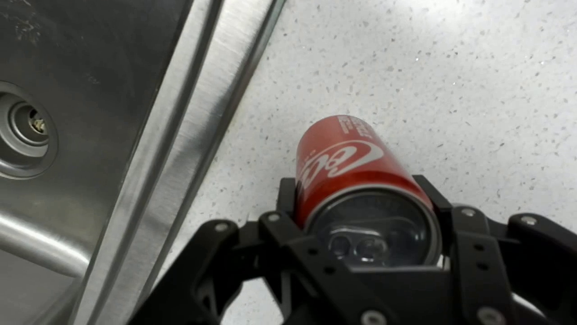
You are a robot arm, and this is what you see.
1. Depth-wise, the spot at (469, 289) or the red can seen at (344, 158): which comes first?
The spot at (469, 289)
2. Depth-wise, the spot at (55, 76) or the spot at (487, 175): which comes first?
The spot at (487, 175)
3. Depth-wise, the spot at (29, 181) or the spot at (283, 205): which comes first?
The spot at (283, 205)
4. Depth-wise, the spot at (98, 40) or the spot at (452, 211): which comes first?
The spot at (452, 211)
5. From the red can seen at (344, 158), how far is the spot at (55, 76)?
About 33.6 centimetres
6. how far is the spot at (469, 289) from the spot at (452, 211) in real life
About 5.4 centimetres
